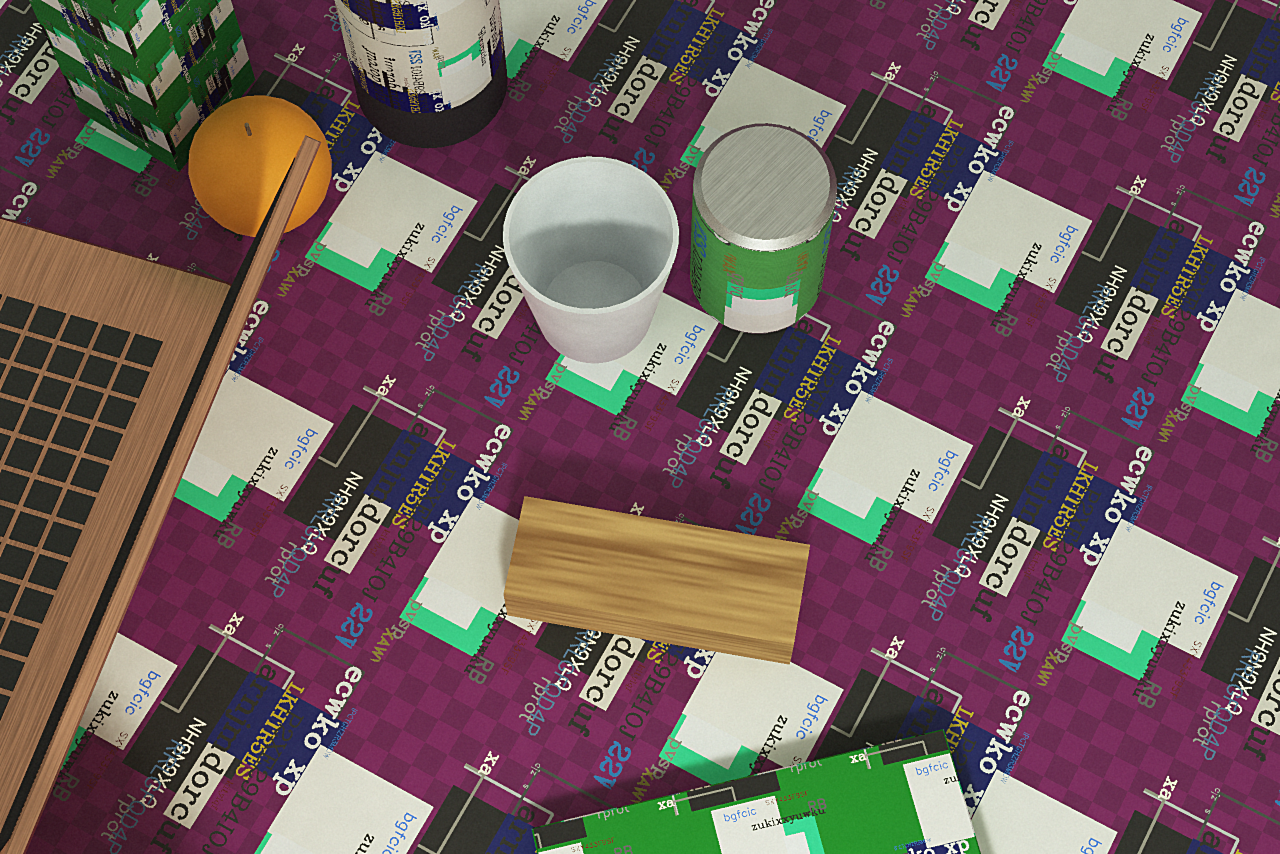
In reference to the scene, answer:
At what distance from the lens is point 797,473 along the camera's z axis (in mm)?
1226

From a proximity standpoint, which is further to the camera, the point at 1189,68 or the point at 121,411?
the point at 1189,68

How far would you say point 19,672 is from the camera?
1.17 metres

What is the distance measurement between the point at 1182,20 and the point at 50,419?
684 millimetres

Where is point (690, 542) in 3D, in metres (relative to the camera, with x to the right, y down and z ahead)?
(0.026, 0.059, 1.173)

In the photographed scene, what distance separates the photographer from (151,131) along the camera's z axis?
49.75 inches

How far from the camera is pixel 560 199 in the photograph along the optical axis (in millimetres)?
1214

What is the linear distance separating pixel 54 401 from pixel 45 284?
0.07m

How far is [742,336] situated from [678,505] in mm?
105

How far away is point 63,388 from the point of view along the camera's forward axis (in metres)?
1.23

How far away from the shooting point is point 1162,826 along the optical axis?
1.15m

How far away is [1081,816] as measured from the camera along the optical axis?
115.6 centimetres

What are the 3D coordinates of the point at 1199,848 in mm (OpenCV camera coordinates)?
(282, 213, 1149)

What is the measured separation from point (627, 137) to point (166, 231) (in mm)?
266

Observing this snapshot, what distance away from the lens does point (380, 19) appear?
1.18m

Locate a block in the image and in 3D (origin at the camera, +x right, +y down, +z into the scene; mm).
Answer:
(656, 580), at (8, 79, 1166)

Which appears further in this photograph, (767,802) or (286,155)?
(286,155)

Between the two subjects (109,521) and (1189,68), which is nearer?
(109,521)
